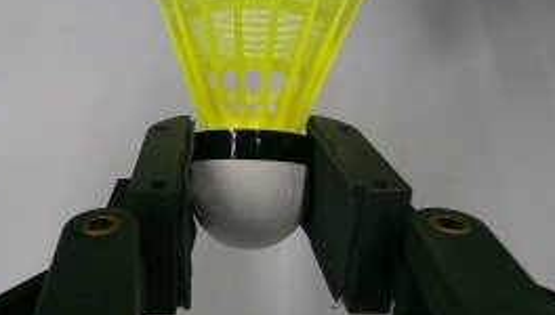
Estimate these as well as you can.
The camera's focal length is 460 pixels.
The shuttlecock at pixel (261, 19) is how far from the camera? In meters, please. About 0.080 m.
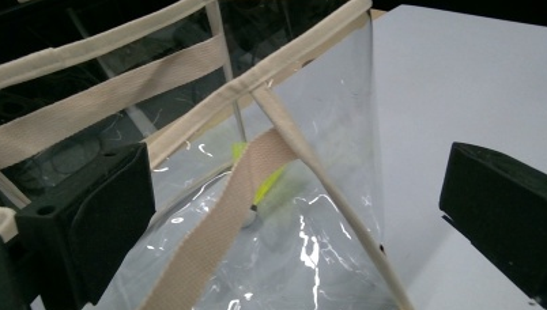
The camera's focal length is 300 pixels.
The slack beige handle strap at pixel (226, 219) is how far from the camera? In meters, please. About 0.146 m.
